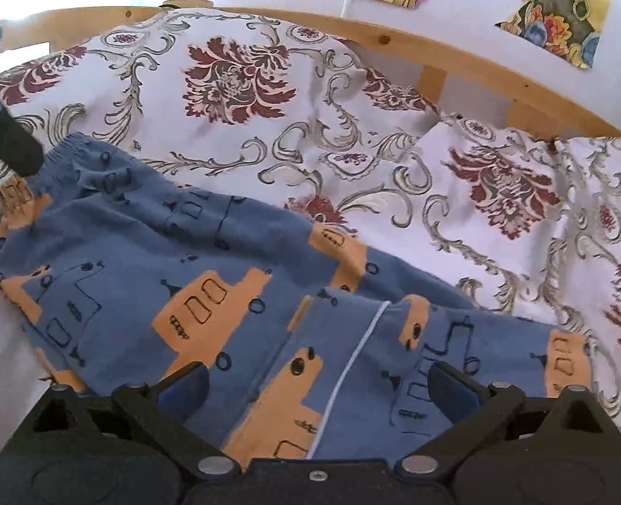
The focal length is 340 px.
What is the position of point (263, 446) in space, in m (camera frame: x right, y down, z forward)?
(-0.020, 0.080, 0.128)

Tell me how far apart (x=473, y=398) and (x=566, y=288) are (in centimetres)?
28.1

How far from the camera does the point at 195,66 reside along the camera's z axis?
15.21 inches

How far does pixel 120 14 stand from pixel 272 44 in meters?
0.34

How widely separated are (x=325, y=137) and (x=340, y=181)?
11.6 centimetres

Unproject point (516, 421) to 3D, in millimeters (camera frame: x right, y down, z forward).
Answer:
(49, 39, 65)

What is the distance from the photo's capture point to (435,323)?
7.95 inches

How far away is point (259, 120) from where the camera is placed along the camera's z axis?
40.0 cm

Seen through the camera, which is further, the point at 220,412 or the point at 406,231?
the point at 406,231

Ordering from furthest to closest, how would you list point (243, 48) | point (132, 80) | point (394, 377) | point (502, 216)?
point (243, 48) → point (502, 216) → point (132, 80) → point (394, 377)

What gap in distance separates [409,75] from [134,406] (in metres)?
0.71

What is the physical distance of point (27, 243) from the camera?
7.00 inches

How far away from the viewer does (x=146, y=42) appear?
378mm

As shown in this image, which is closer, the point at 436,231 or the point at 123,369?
the point at 123,369

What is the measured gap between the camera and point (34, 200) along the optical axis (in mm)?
189

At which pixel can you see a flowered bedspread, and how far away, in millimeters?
[268, 101], 421 millimeters

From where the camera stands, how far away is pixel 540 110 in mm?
553

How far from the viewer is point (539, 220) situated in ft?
1.17
